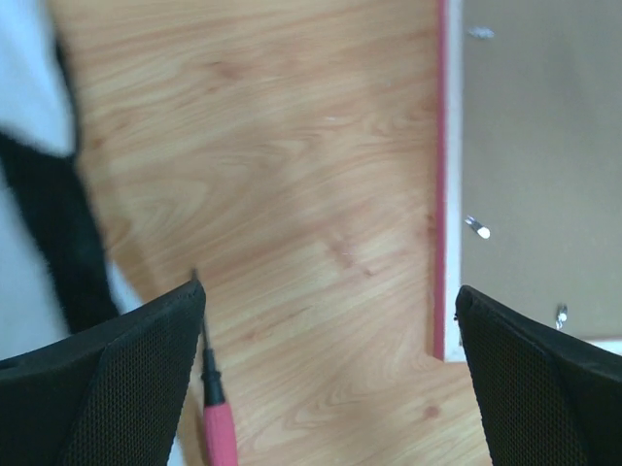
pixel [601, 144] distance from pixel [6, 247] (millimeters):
506
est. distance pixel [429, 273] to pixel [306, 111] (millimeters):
183
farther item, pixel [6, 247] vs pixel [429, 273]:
pixel [429, 273]
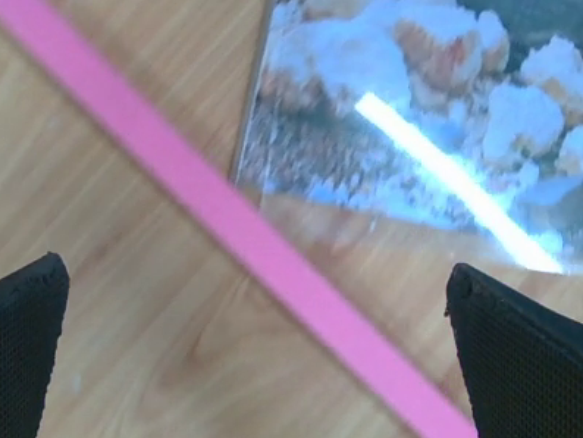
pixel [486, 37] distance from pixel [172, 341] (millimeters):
215
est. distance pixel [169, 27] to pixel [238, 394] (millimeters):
182
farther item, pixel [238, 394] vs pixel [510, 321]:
pixel [238, 394]
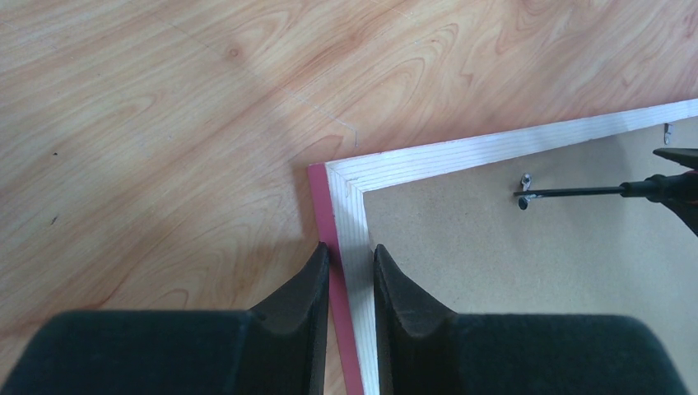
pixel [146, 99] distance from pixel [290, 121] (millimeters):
52
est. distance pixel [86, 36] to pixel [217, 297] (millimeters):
98
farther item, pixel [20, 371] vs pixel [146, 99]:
pixel [146, 99]
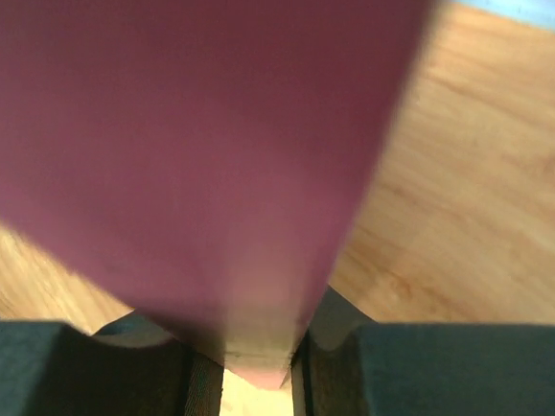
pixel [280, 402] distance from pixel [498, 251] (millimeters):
248
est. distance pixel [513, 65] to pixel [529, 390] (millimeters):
525
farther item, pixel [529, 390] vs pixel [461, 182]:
pixel [461, 182]
